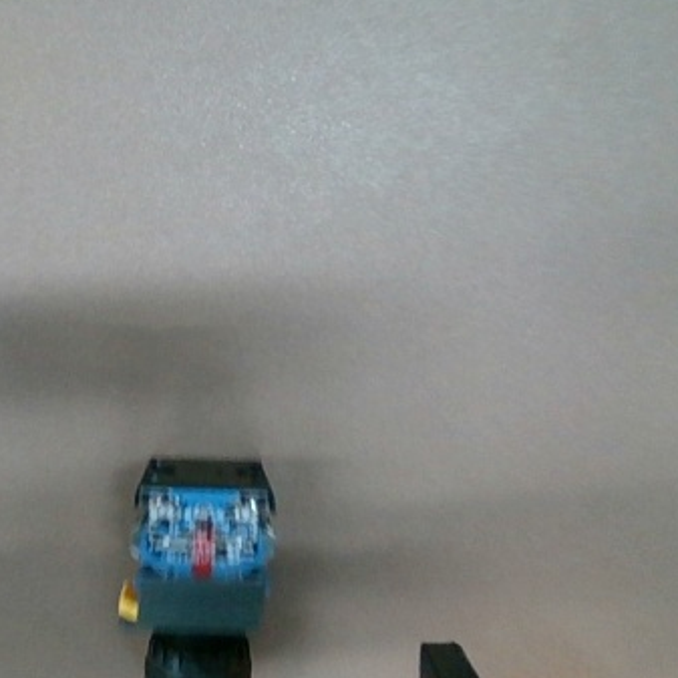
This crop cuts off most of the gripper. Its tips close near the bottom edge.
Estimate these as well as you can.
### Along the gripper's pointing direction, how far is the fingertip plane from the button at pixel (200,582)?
3.7 cm

